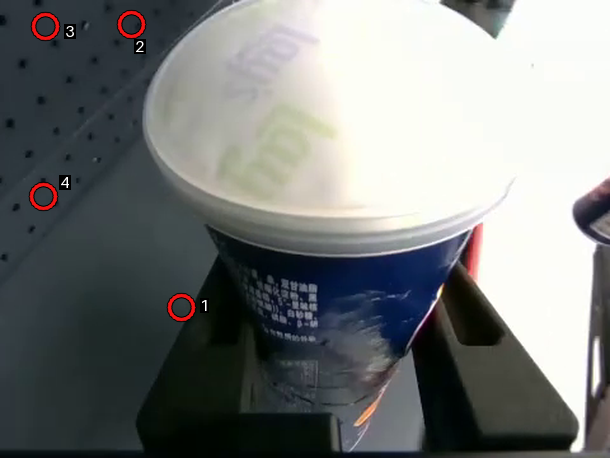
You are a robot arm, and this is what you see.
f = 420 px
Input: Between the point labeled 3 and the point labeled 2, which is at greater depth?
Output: point labeled 2
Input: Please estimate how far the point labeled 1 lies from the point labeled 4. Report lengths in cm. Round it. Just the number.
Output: 13
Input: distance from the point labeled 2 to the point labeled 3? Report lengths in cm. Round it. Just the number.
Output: 8
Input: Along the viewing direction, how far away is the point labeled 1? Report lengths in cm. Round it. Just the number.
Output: 28
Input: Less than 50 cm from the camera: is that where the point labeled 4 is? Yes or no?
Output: Yes.
